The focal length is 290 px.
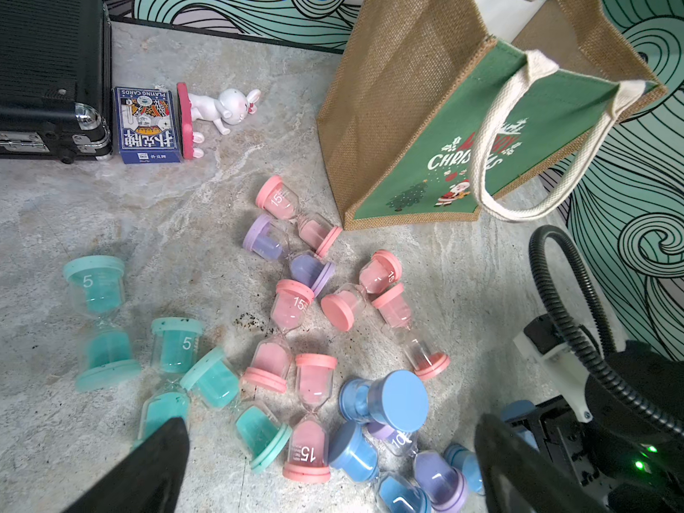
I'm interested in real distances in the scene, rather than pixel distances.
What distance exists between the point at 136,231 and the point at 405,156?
0.29 m

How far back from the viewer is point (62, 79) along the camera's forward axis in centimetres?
26.3

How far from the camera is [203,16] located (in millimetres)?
451

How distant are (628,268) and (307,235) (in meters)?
0.65

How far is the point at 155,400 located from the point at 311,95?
17.34 inches

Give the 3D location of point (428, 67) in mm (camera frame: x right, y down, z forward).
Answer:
(72, -147, 245)

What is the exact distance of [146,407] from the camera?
0.22 m

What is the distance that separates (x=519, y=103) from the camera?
0.26 meters

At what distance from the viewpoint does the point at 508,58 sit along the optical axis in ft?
0.68

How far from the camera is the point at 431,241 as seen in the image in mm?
448

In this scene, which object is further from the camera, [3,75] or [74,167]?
[74,167]

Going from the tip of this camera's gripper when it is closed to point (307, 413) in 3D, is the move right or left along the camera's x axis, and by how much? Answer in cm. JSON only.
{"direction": "left", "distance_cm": 3.2}

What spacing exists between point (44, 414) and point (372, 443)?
294 mm

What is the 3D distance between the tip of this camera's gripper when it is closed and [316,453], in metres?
0.20

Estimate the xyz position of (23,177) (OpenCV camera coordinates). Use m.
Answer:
(-0.318, -0.074, 0.274)

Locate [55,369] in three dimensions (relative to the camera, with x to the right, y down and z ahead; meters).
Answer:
(-0.243, 0.090, 0.231)

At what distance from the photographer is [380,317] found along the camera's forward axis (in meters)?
0.37

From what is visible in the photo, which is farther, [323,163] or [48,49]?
[323,163]

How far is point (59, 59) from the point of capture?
0.886 feet

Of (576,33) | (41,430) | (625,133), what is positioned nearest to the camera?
(41,430)

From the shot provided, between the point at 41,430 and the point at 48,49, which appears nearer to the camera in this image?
the point at 41,430

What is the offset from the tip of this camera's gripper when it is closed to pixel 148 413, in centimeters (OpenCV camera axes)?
(-15.1, 6.6, 12.7)

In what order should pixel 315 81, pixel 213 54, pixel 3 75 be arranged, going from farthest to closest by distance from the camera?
1. pixel 315 81
2. pixel 213 54
3. pixel 3 75

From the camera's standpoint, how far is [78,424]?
0.734 feet

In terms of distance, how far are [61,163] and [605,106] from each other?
54.9cm

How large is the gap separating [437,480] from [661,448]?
180 mm

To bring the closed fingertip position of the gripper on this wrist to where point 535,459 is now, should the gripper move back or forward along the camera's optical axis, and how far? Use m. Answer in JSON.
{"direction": "back", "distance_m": 0.021}
